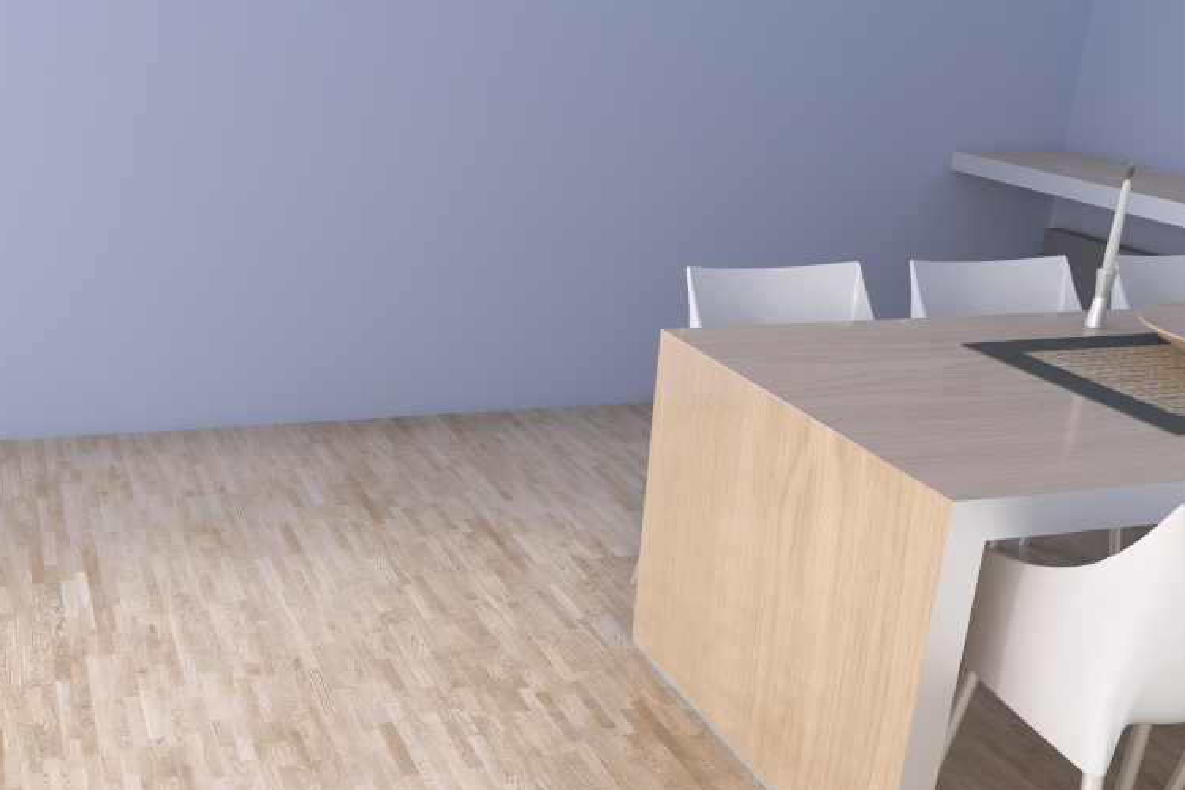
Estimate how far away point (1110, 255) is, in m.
2.958
